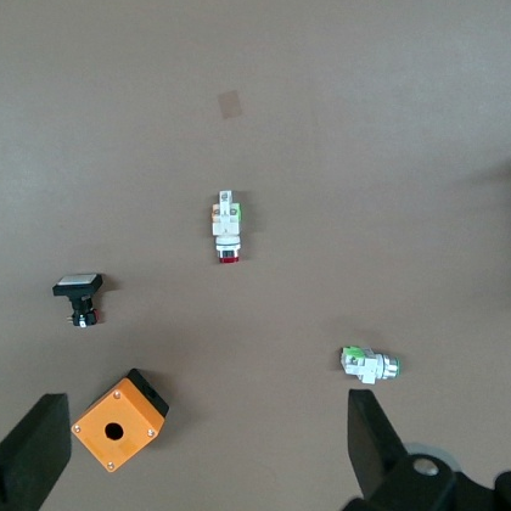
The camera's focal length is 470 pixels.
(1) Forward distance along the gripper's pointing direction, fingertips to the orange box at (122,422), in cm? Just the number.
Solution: 34.8
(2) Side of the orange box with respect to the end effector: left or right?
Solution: left
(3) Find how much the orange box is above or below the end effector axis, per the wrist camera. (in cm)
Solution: down by 19.2
